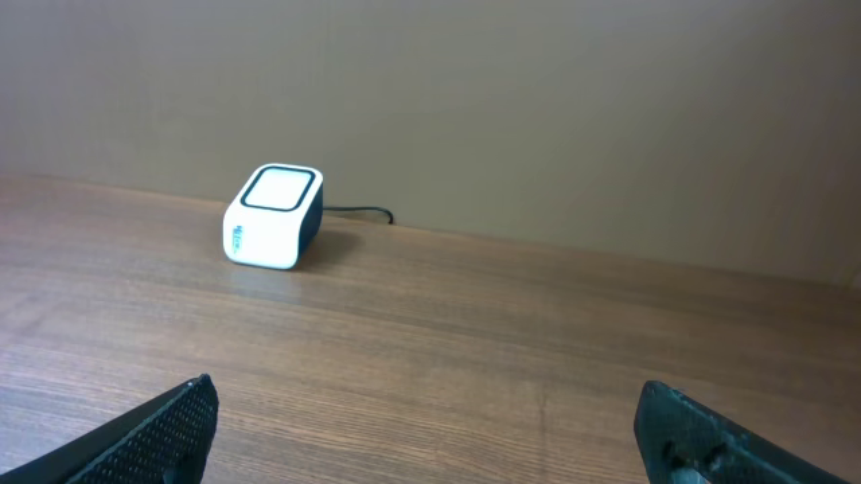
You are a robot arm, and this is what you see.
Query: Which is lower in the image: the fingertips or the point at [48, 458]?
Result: the point at [48, 458]
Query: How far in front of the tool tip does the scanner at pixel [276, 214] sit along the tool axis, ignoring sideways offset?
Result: around 38.0 centimeters
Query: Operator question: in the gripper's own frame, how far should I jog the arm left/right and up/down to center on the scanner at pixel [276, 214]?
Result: left by 17.0 centimeters / down by 10.4 centimeters
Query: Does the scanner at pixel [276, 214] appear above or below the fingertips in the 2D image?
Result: above
